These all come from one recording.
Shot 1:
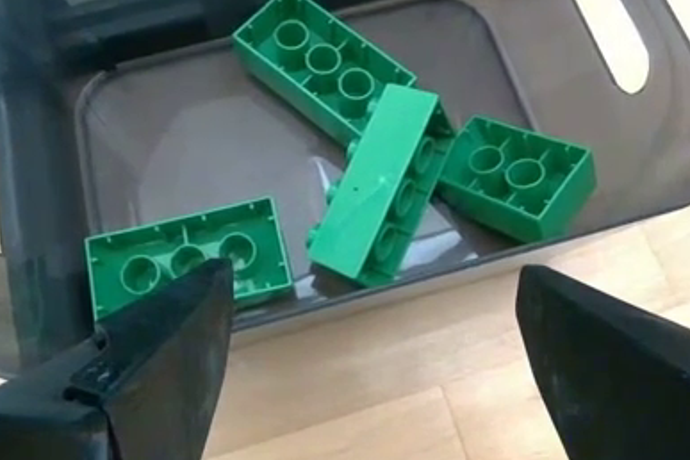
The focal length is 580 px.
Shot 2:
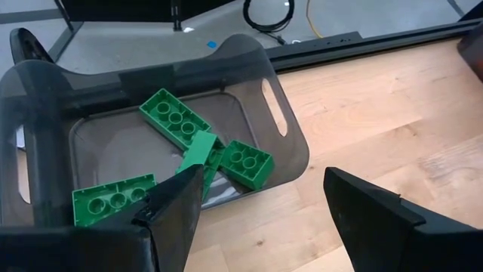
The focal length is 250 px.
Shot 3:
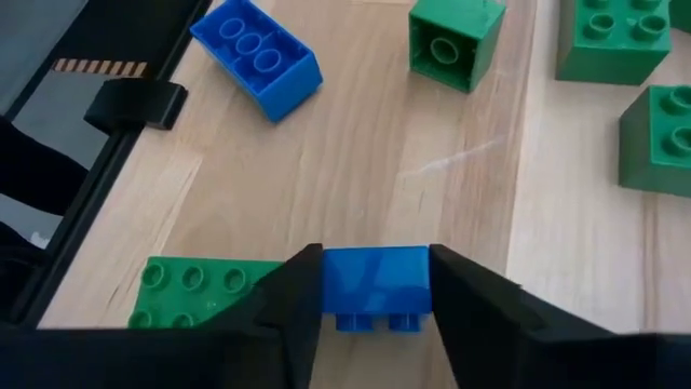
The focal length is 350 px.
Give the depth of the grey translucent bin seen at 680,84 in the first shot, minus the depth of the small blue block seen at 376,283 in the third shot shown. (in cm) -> 5.7
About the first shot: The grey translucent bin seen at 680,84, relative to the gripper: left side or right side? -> right
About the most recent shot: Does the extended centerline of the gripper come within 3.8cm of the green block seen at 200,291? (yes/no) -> no
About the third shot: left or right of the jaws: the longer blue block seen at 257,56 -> left
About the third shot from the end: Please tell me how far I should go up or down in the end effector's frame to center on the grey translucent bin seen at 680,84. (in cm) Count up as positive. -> +3.1
